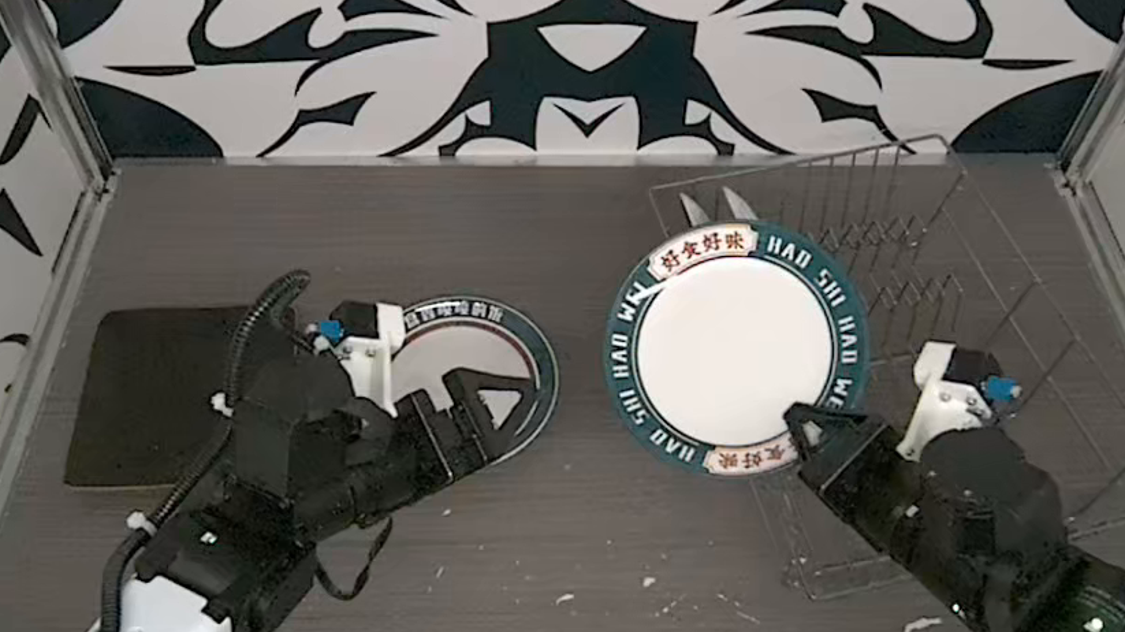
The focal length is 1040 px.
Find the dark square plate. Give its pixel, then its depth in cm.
(120, 349), 104.9 cm
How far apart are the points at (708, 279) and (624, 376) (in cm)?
10.2
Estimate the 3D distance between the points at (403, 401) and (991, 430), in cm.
36.5
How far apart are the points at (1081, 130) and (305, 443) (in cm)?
105.6
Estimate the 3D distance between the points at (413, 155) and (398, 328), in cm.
58.0
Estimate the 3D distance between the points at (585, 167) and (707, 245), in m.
0.50
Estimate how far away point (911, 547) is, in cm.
63.7
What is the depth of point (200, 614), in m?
0.55
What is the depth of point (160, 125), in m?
1.24
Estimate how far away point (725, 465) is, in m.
0.76
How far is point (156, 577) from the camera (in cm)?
56.5
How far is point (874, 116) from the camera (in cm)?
125.7
